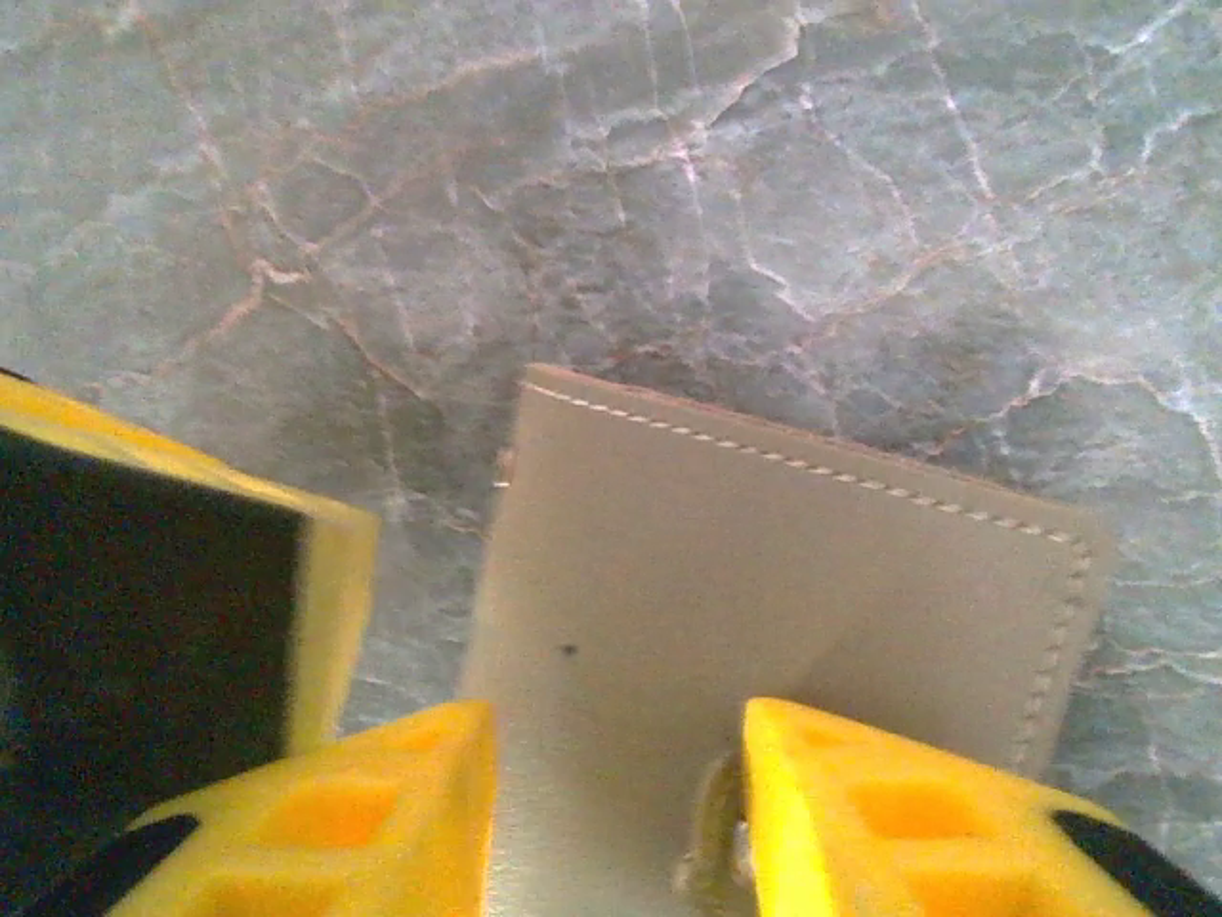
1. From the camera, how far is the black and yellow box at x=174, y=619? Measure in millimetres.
70 millimetres
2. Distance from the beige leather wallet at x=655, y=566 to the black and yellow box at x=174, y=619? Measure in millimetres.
56 millimetres
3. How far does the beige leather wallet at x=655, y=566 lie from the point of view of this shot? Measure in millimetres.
100 millimetres
